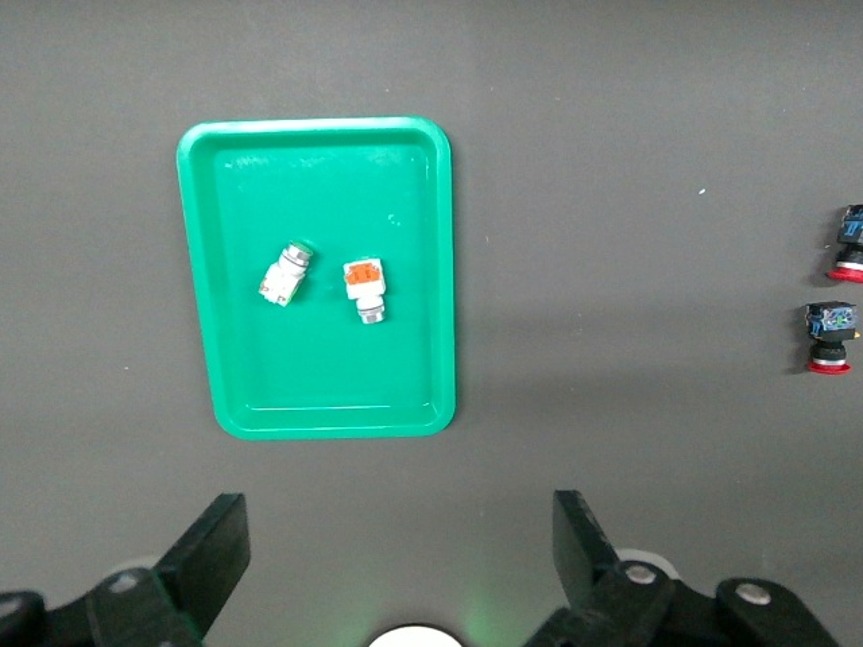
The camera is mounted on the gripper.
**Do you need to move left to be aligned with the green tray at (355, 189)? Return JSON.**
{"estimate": true}

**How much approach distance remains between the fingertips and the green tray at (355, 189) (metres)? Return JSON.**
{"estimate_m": 0.386}

